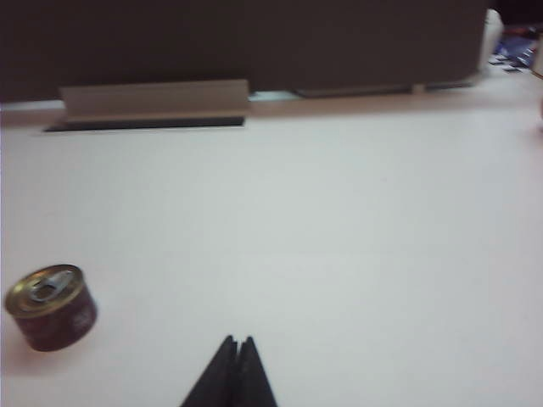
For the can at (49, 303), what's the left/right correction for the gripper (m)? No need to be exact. 0.15m left
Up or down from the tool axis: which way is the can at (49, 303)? down
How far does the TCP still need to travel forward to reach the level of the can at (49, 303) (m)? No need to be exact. 0.13m
